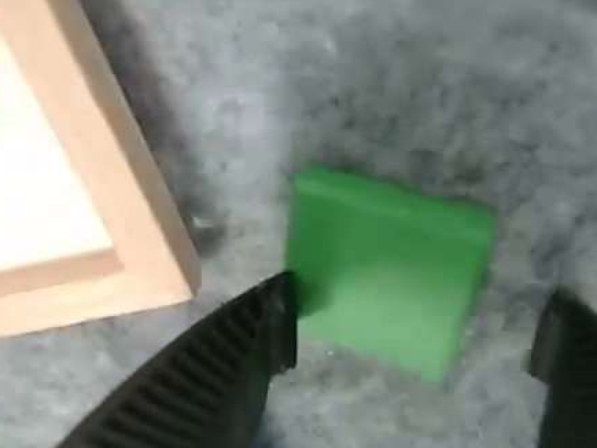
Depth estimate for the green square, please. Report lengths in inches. Roughly 4.3 inches
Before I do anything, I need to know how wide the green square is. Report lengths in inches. Roughly 1.4 inches
